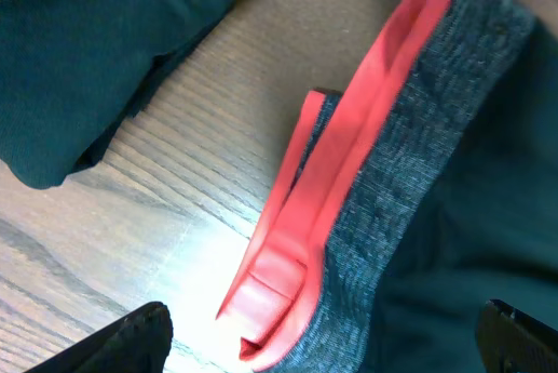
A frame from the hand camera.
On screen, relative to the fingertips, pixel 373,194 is higher.
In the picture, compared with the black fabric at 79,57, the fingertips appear lower.
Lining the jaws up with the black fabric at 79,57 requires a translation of 10.3 centimetres left and 6.0 centimetres up.
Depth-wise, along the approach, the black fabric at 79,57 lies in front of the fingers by 8.6 centimetres.
